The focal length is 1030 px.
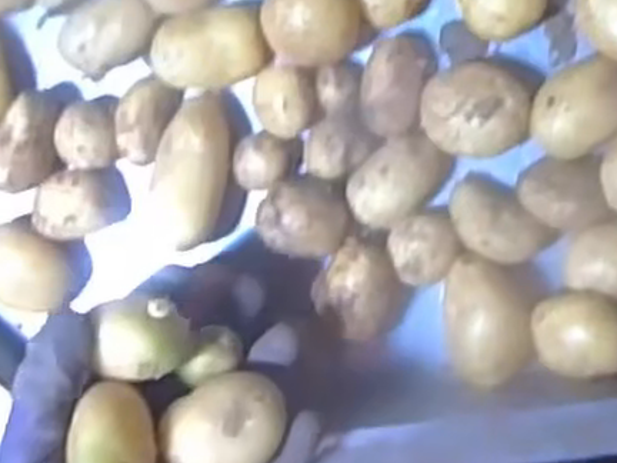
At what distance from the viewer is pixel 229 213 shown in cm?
48.1

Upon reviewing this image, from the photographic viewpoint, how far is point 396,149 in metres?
0.46

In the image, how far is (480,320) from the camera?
0.44 meters

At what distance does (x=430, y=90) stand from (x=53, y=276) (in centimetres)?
19.9

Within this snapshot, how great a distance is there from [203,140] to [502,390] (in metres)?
0.17

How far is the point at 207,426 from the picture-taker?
1.332 feet

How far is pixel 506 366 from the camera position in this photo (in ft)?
1.47

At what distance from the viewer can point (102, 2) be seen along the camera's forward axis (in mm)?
468

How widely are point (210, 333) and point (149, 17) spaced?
14.8 cm

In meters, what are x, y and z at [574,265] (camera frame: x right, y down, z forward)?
(0.118, 0.015, 0.447)

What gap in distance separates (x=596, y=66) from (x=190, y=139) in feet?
0.59

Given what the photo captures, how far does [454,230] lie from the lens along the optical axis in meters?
0.46

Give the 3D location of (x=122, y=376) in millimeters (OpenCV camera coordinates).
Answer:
(-73, 57, 410)

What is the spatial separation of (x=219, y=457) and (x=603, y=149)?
8.10 inches

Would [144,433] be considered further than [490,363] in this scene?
No

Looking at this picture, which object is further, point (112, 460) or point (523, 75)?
point (523, 75)

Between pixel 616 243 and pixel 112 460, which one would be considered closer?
pixel 112 460

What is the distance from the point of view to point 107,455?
1.273 feet

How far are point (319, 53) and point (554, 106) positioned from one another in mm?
104

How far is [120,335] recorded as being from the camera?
1.331 ft

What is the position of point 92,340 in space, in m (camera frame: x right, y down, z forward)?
(-0.083, 0.042, 0.405)
